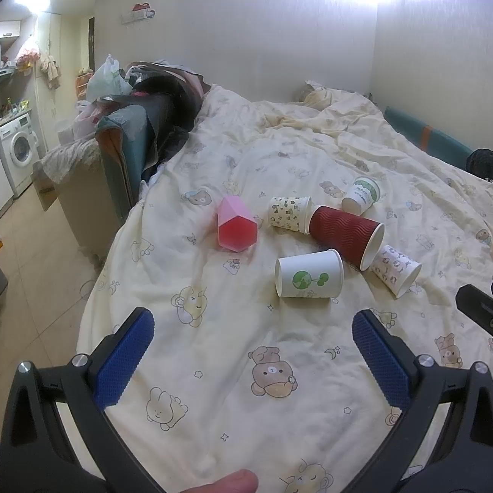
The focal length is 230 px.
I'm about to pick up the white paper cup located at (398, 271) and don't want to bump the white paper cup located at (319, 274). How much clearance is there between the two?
89 millimetres
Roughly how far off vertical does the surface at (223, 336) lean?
90 degrees
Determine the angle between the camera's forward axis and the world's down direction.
46 degrees
